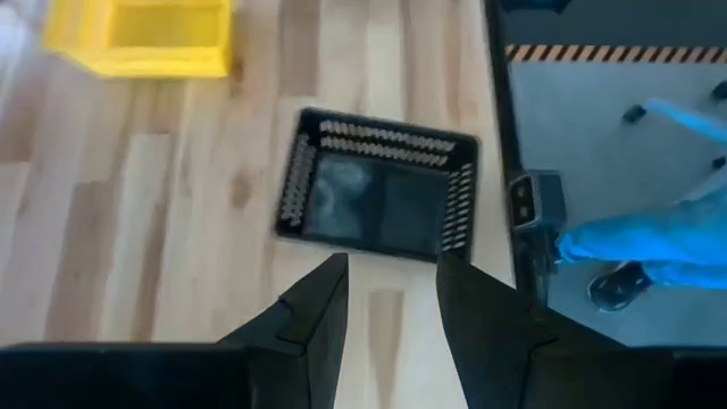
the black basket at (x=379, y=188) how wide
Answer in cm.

Probably around 15.7 cm.

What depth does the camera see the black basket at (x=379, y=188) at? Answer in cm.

The black basket at (x=379, y=188) sits about 35.0 cm away.

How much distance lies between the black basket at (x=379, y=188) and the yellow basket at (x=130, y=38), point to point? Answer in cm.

Estimated: 30.5 cm.

